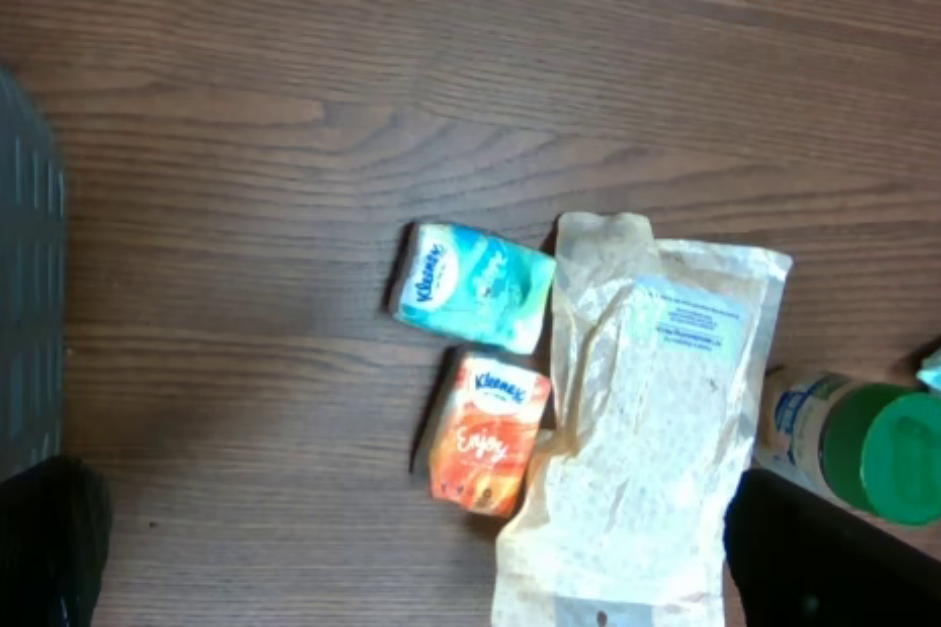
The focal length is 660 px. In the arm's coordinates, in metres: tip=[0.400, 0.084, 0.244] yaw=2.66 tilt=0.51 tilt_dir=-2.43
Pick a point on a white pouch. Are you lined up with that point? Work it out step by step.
White pouch: pixel (662, 304)
Spot straight below the gripper: (307, 337)
Offset right in the image: about 0.178 m
Offset up in the image: about 0.020 m
Image right, in the arm's axes = (cos(yaw), sin(yaw)) = (cos(2.66), sin(2.66)) = (-0.886, 0.463)
Image up, in the arm's axes = (-sin(yaw), cos(yaw)) = (-0.463, -0.886)
Move = offset right * image right + offset up * image up = 0.178 * (-0.886, 0.463) + 0.020 * (-0.463, -0.886) = (-0.167, 0.065) m
Goal = tip + move = (0.400, 0.084) + (-0.167, 0.065) = (0.233, 0.149) m
Distance to move = sqrt((-0.167)^2 + 0.065^2) = 0.179 m
Lined up (within 0.02 m)? 0.179 >= 0.02, so no
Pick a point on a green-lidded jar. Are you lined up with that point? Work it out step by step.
Green-lidded jar: pixel (861, 437)
Spot straight below the gripper: (307, 337)
Offset right in the image: about 0.260 m
Offset up in the image: about -0.042 m
Image right, in the arm's axes = (cos(yaw), sin(yaw)) = (cos(2.66), sin(2.66)) = (-0.886, 0.463)
Image up, in the arm's axes = (-sin(yaw), cos(yaw)) = (-0.463, -0.886)
Move = offset right * image right + offset up * image up = 0.260 * (-0.886, 0.463) + (-0.042) * (-0.463, -0.886) = (-0.211, 0.158) m
Goal = tip + move = (0.400, 0.084) + (-0.211, 0.158) = (0.189, 0.242) m
Distance to move = sqrt((-0.211)^2 + 0.158^2) = 0.264 m
Lined up (within 0.02 m)? 0.264 >= 0.02, so no
